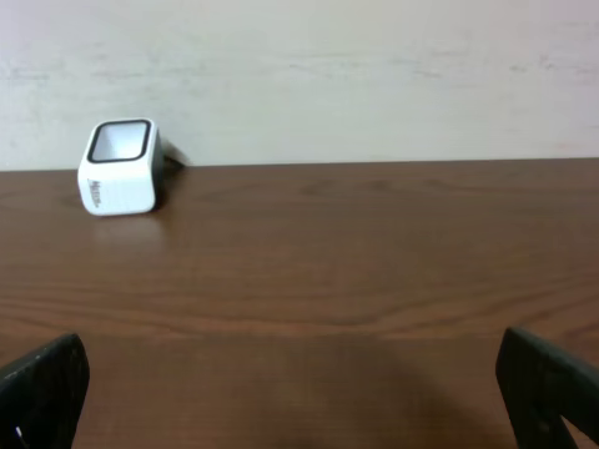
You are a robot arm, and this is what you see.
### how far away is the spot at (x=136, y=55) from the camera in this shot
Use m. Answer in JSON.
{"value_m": 0.519}

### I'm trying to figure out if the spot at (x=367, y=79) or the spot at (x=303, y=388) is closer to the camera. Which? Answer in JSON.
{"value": "spot at (x=303, y=388)"}

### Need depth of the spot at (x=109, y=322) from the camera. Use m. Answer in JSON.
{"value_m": 0.329}

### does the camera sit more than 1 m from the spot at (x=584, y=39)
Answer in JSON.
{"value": false}

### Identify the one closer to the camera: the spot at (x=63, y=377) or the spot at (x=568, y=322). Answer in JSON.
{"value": "spot at (x=63, y=377)"}

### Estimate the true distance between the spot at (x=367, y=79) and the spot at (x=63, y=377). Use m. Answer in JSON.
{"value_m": 0.516}

